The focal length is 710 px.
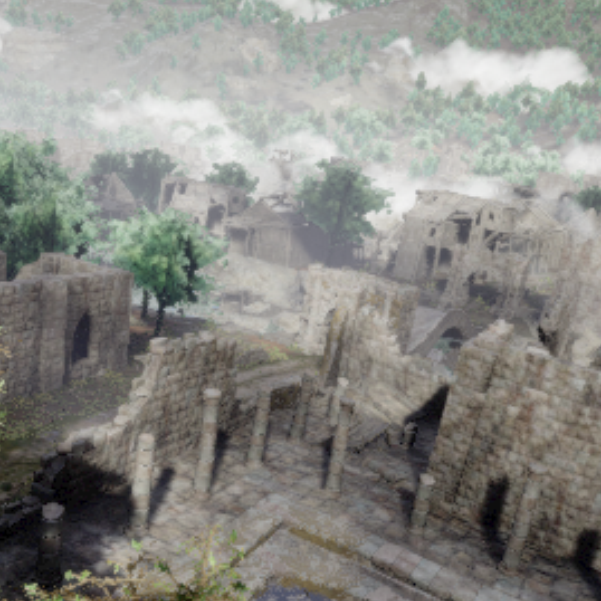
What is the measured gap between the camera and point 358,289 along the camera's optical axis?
129 ft

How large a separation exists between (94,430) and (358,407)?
52.0 ft

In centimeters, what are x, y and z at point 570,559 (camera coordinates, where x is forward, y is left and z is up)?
(2486, -984, -950)

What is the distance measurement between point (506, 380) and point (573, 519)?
18.1 feet

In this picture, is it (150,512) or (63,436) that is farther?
(63,436)

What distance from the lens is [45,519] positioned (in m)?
18.5

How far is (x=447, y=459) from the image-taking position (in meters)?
26.6

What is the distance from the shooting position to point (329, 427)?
3360 centimetres

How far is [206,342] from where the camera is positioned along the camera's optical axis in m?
27.6

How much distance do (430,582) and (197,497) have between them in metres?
8.59

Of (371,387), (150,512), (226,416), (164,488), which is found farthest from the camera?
(371,387)

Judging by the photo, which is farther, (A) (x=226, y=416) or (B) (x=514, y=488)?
(A) (x=226, y=416)

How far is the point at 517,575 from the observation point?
75.2 feet

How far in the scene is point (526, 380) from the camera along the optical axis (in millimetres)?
25185

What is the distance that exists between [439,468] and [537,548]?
15.1 ft

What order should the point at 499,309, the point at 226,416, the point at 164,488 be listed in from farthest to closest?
1. the point at 499,309
2. the point at 226,416
3. the point at 164,488

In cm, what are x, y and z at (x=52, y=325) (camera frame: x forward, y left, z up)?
(3638, 1254, -147)

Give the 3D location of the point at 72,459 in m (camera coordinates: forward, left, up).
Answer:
(22.34, 7.27, -5.16)

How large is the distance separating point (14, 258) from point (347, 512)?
116 ft

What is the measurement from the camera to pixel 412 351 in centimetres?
5632

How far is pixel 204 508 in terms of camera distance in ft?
79.3

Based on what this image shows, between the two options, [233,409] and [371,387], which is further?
[371,387]

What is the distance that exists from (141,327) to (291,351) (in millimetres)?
11452
